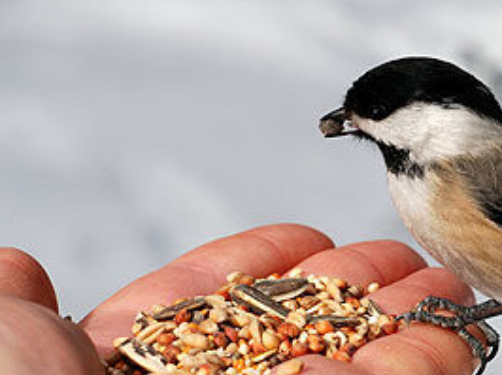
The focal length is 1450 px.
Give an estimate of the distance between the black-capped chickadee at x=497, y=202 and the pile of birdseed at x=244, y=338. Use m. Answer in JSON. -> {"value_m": 0.066}
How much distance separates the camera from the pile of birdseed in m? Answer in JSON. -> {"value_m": 0.323}
